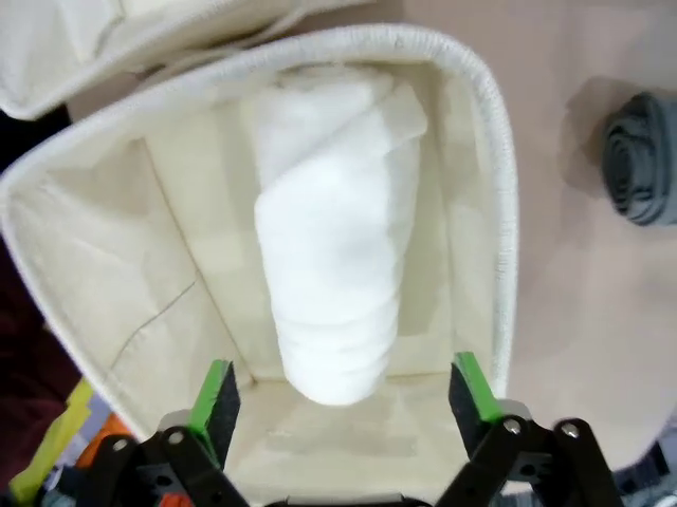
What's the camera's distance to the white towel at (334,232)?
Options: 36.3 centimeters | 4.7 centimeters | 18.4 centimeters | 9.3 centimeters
18.4 centimeters

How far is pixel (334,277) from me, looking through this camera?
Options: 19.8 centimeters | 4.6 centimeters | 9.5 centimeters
19.8 centimeters

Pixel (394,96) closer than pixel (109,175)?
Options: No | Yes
Yes

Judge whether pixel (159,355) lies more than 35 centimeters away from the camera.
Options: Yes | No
No

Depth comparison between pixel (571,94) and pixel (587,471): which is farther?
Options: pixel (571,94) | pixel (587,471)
pixel (571,94)

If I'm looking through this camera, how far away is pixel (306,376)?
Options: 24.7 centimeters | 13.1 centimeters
24.7 centimeters

